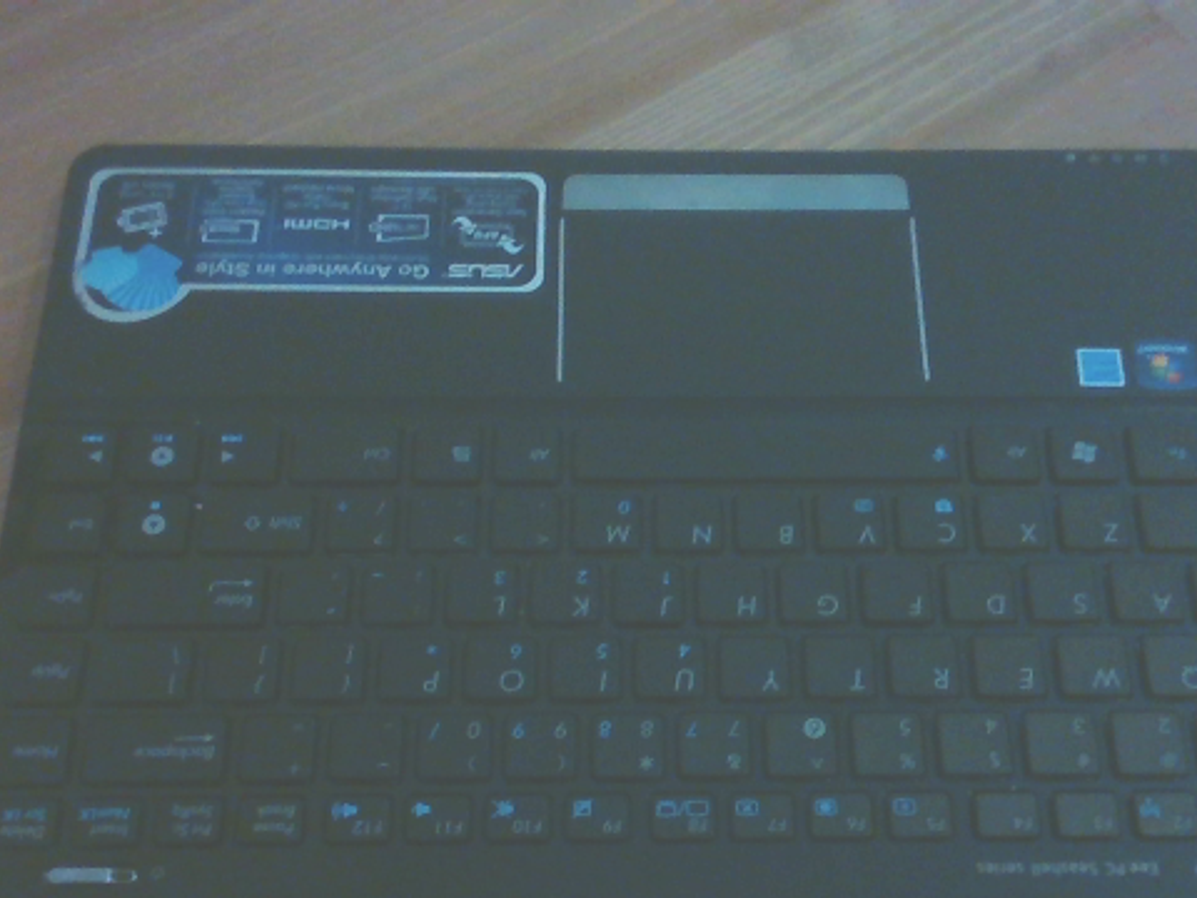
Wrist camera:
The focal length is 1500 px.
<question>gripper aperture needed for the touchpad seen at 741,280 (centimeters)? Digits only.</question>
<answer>8.7</answer>
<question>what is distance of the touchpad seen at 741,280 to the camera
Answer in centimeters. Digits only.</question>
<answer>36.7</answer>
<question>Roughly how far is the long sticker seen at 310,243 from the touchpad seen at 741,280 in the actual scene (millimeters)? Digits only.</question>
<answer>105</answer>
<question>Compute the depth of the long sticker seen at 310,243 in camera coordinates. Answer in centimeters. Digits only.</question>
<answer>36.6</answer>
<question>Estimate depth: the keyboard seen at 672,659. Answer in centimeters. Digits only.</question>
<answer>33.0</answer>
